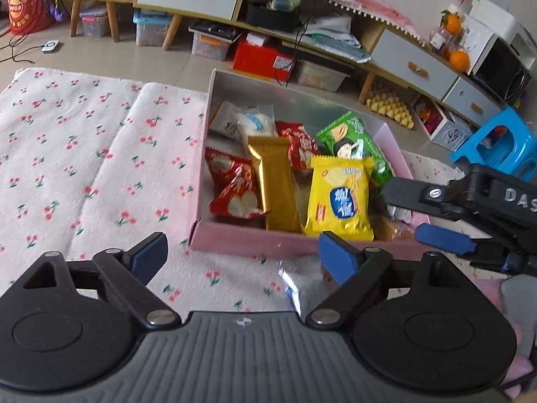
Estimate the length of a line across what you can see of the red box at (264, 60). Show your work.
Physical size ≈ 21.7 cm
Opposite edges: (235, 53), (291, 67)
Size in the image = √((291 − 235)² + (67 − 53)²) = 58 px
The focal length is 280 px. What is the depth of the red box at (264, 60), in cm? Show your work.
Depth = focal length × physical size ÷ size in the image = 280 × 21.7 ÷ 58 = 104.8 cm
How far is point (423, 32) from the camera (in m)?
0.937
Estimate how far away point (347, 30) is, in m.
0.924
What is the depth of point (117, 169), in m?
0.235
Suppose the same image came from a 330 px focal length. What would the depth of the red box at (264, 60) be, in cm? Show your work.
Depth = focal length × physical size ÷ size in the image = 330 × 21.7 ÷ 58 = 123.5 cm
